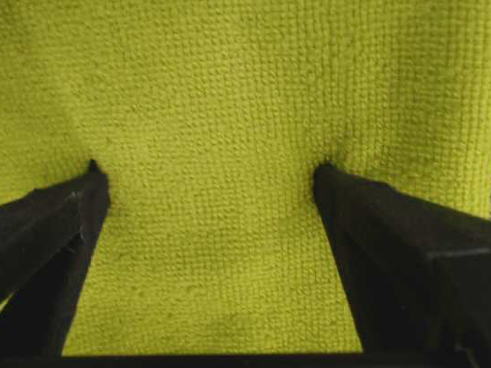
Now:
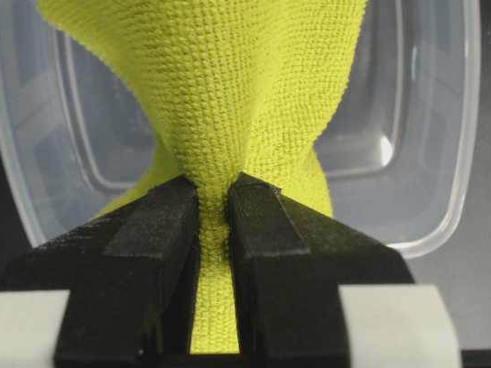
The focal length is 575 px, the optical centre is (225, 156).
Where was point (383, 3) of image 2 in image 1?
out of view
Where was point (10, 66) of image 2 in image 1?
out of view
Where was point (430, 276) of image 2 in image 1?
out of view
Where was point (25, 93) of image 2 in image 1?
out of view
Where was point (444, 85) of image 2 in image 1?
out of view
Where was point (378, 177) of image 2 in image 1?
out of view
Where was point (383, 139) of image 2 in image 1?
out of view
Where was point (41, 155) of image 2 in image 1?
out of view
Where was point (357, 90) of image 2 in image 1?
out of view
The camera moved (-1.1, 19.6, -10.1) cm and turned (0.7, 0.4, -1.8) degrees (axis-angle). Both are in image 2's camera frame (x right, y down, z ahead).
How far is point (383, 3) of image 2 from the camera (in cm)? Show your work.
In image 1: out of view, so can't triangulate
Estimated depth ≈ 29.7 cm
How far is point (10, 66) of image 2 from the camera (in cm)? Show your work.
In image 1: out of view, so can't triangulate
Estimated depth ≈ 27.6 cm
